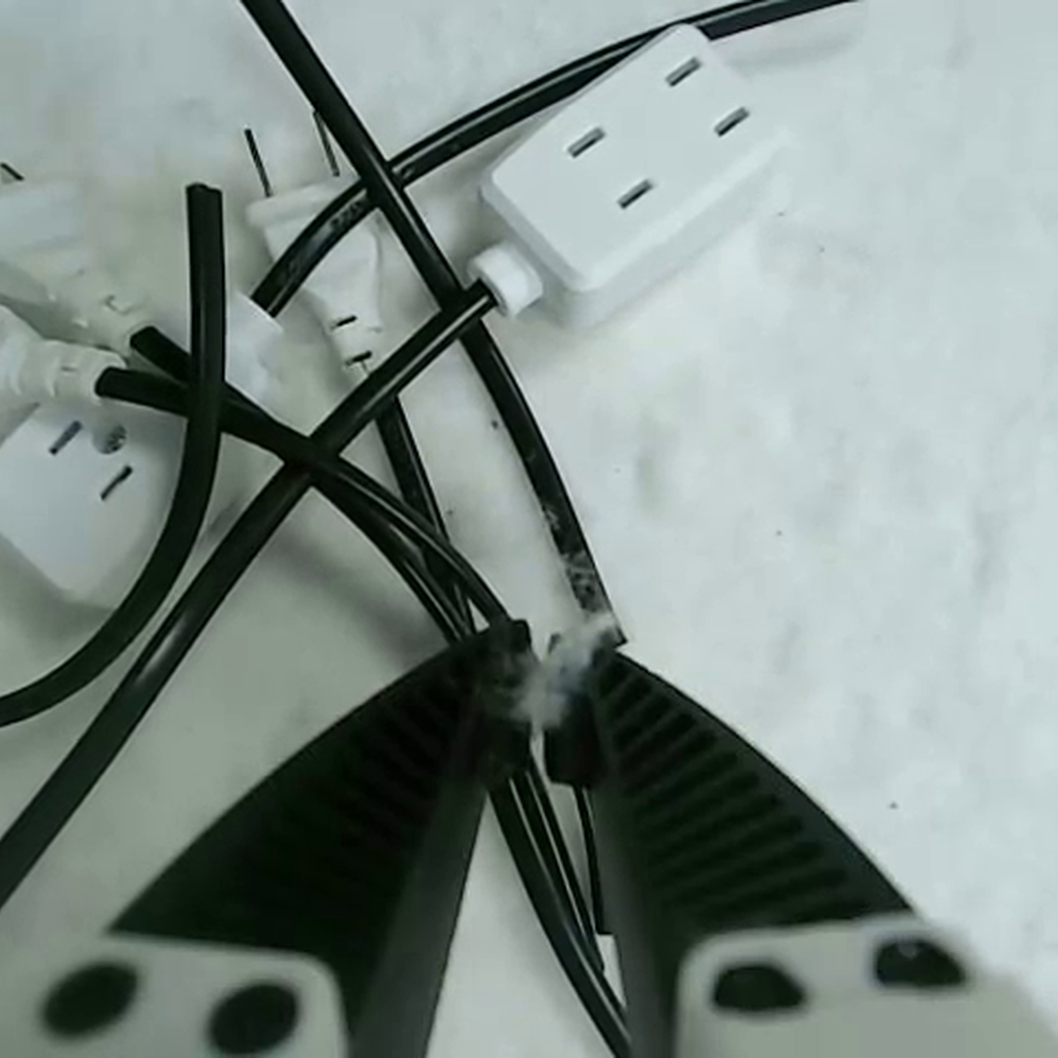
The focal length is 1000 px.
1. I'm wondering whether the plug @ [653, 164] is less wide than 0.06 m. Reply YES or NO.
YES
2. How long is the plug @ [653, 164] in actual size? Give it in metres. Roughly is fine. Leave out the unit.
0.05
